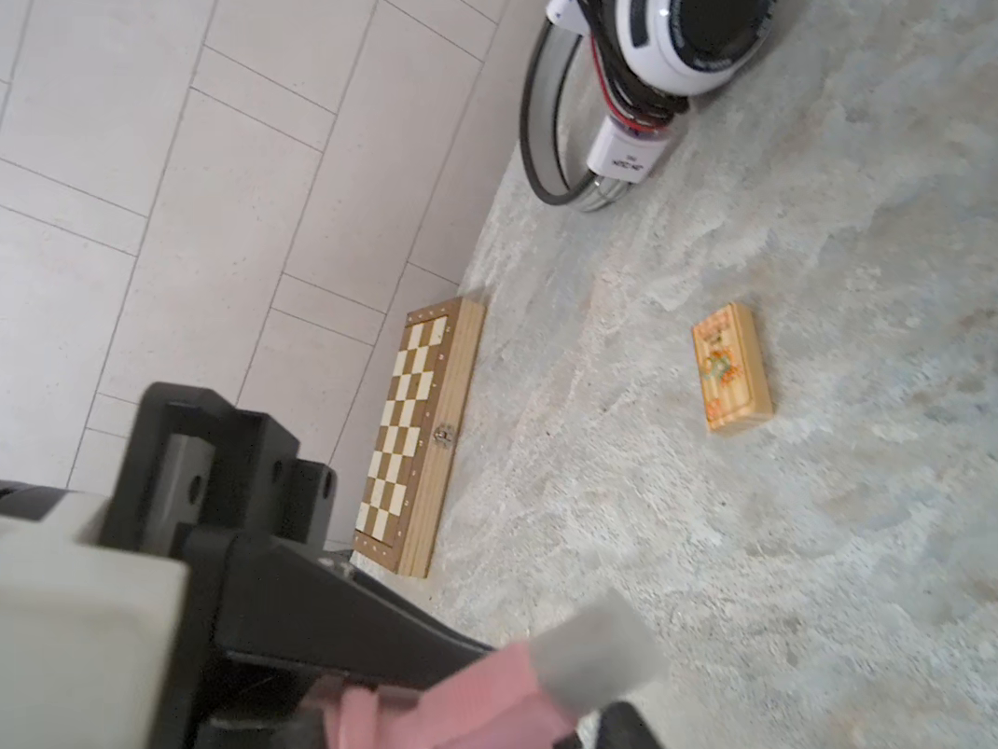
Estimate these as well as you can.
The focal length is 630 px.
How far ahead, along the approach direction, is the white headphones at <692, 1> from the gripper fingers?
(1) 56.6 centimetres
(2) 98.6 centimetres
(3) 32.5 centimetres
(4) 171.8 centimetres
3

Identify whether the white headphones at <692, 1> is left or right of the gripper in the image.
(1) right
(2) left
1

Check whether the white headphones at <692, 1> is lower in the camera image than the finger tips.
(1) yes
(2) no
2

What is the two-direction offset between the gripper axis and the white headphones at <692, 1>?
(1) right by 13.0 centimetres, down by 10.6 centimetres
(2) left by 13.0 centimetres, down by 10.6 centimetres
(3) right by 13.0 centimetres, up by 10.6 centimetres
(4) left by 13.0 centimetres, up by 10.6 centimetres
3

